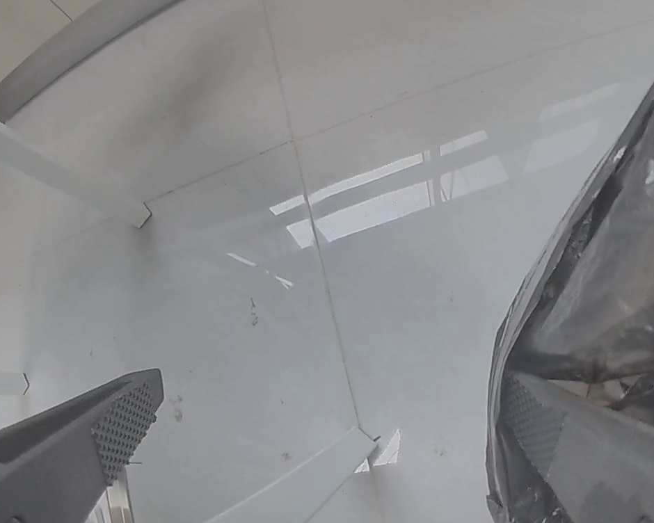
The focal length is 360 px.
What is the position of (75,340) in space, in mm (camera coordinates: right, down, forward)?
(-340, 118, 432)

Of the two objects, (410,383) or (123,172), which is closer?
(410,383)

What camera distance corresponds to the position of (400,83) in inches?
14.80

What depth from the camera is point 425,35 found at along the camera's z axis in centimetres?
38.2

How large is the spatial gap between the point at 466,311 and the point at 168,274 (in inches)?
12.79

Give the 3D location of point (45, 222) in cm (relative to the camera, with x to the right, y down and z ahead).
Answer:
(-48.5, -5.1, 52.1)

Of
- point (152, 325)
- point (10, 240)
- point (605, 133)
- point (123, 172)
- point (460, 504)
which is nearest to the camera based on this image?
point (460, 504)

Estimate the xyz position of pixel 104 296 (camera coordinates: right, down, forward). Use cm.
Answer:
(-29.2, 5.4, 43.3)

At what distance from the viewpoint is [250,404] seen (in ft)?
1.116

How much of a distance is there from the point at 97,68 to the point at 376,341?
0.763 m

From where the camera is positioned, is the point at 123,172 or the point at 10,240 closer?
the point at 123,172

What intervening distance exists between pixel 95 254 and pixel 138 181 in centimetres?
12.1

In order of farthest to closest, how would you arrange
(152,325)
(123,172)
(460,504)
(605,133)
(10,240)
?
1. (10,240)
2. (123,172)
3. (152,325)
4. (605,133)
5. (460,504)

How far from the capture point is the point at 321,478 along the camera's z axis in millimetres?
194

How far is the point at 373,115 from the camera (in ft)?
1.233

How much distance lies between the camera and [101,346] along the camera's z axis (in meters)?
0.415

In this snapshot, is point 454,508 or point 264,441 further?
point 264,441

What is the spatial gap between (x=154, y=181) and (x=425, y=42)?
0.403 meters

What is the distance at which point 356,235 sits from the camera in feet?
1.144

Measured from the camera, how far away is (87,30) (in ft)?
1.887

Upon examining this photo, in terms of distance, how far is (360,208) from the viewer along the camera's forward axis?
1.162 feet

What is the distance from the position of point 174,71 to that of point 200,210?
0.286m

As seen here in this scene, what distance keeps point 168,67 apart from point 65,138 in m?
0.262
